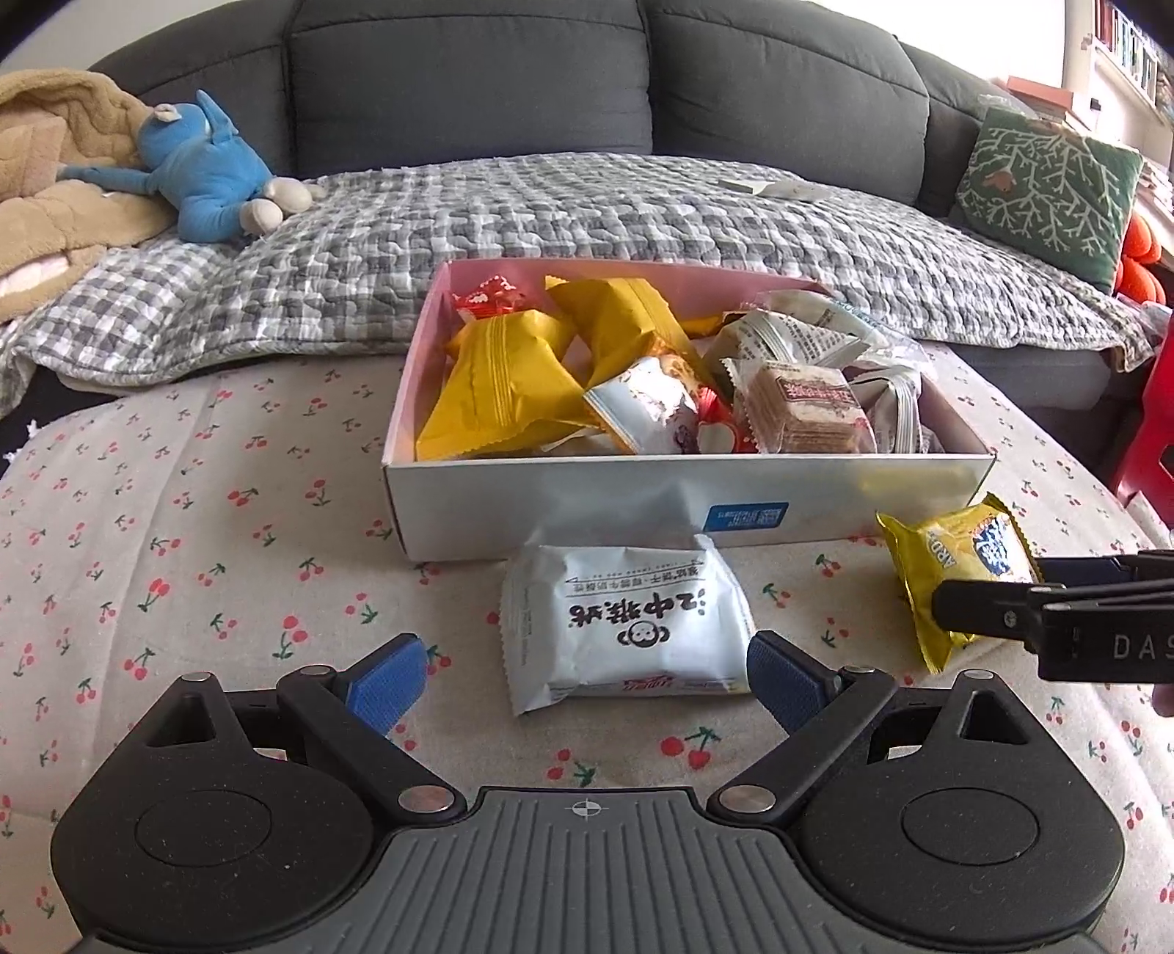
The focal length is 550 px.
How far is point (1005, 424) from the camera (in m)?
0.310
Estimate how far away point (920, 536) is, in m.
0.180
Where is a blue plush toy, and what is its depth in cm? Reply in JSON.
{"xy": [213, 184], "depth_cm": 44.1}
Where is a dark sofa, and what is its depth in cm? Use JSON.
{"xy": [469, 81], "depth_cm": 60.7}
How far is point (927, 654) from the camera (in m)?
0.165
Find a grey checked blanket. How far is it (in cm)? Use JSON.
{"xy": [587, 212], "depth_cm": 37.2}
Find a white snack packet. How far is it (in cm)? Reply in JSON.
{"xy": [623, 624], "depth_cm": 15.7}
